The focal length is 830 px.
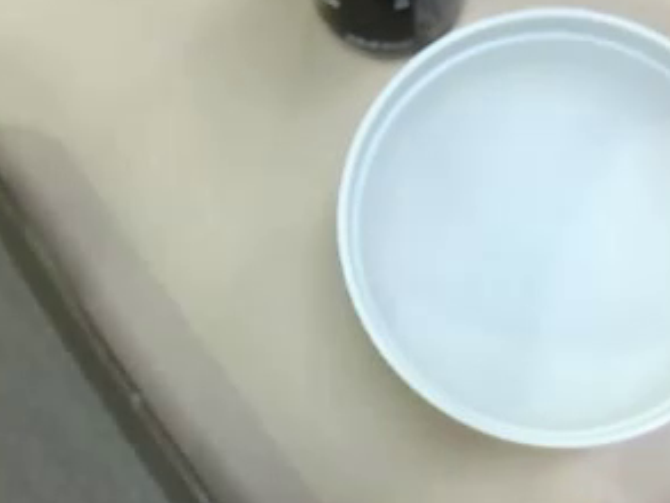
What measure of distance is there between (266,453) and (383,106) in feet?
0.355

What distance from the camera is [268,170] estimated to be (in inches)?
10.30

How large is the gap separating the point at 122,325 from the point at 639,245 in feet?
0.534

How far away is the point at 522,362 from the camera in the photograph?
0.240 m

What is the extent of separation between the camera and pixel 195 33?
10.85 inches

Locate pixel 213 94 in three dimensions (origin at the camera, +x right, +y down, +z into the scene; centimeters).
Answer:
(-4.0, -5.2, 27.0)

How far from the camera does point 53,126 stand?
0.902 feet

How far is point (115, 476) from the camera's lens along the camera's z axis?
0.799 feet

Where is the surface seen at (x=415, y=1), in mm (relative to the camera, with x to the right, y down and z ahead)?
(23, -72, 230)

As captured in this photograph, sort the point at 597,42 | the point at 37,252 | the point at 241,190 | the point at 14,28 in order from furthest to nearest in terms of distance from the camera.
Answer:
1. the point at 14,28
2. the point at 241,190
3. the point at 37,252
4. the point at 597,42

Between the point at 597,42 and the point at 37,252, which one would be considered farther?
the point at 37,252

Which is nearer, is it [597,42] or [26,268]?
[597,42]

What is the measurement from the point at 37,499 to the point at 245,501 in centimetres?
6.8

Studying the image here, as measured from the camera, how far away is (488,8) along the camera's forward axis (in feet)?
0.867

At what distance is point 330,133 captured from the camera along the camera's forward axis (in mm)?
262

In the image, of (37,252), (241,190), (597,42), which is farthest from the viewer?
(241,190)

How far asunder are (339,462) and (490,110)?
113mm

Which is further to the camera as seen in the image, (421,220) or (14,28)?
(14,28)

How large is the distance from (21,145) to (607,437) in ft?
0.694

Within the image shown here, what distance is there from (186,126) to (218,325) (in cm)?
6.7

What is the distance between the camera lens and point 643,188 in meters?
0.245

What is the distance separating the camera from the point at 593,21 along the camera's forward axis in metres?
0.209

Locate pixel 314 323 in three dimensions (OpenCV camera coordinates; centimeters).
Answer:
(-0.6, 2.2, 25.0)
